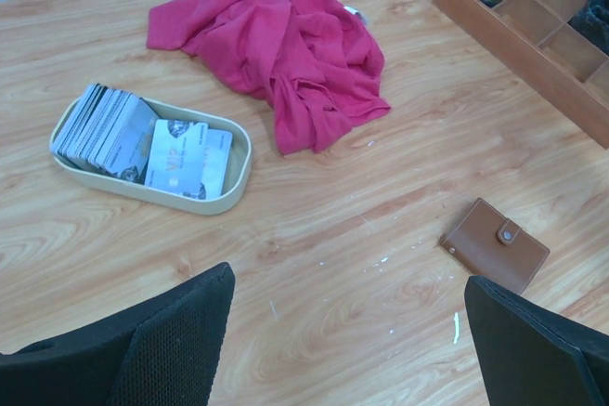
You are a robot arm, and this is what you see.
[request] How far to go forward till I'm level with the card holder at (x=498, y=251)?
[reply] 7.6 inches.
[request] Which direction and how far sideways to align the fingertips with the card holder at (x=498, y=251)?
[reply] Estimate: 6.5 inches to the right.
